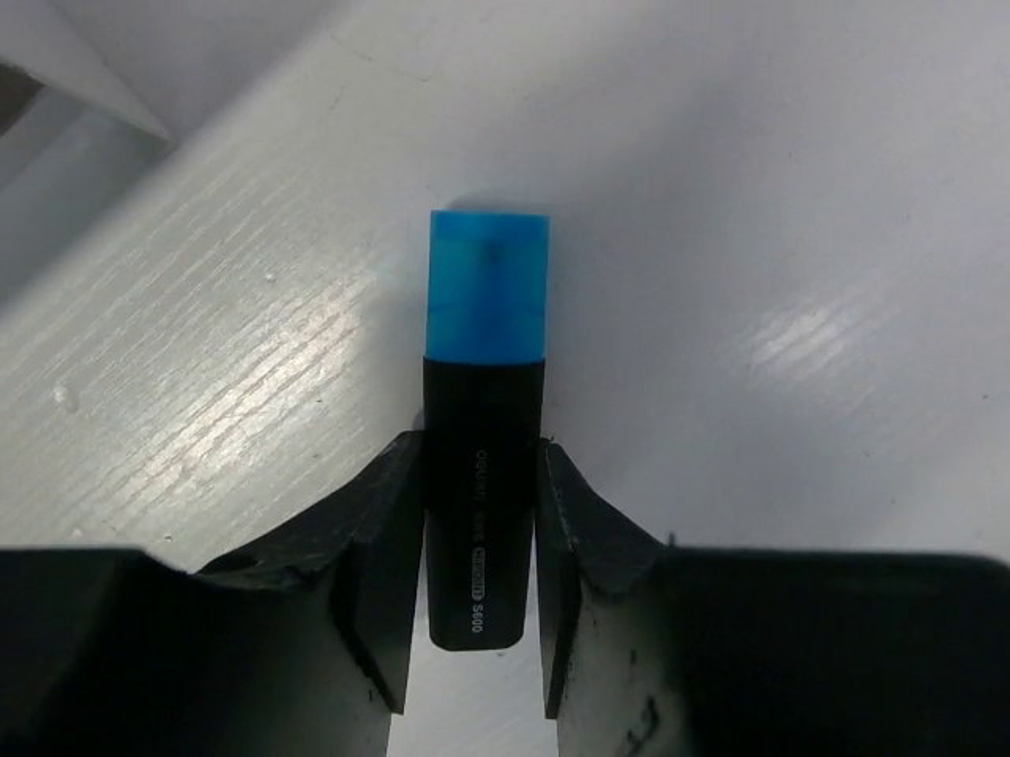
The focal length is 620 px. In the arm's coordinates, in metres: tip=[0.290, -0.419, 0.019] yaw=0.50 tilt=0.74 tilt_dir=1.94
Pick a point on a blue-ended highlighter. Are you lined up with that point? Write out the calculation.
Blue-ended highlighter: pixel (490, 256)
Where the gripper would land if it went straight down: (479, 453)
Error right in the picture ≈ 0.001 m
Error up in the picture ≈ 0.045 m
Picture right, in the arm's axes = (cos(yaw), sin(yaw)) = (cos(0.50), sin(0.50)) = (0.878, 0.479)
Picture up, in the arm's axes = (-sin(yaw), cos(yaw)) = (-0.479, 0.878)
Move = error right * picture right + error up * picture up = 0.001 * (0.878, 0.479) + 0.045 * (-0.479, 0.878) = (-0.021, 0.040) m
Goal = tip + move = (0.290, -0.419) + (-0.021, 0.040) = (0.269, -0.379) m
Distance to move = sqrt((-0.021)^2 + 0.040^2) = 0.045 m
Lined up (within 0.02 m)? 0.045 >= 0.02, so no
